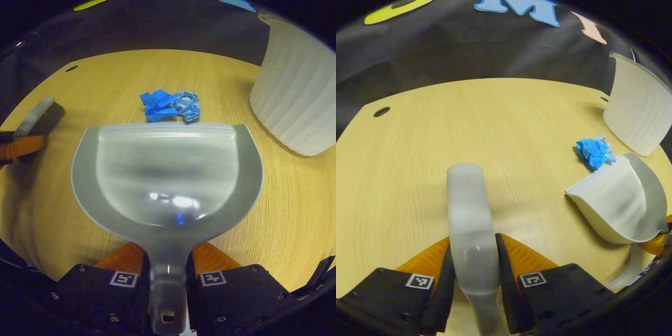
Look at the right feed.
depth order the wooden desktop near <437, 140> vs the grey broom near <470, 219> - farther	The wooden desktop
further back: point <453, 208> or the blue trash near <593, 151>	The blue trash near <593, 151>
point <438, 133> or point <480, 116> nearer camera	Point <438, 133>
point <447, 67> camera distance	36.1 cm
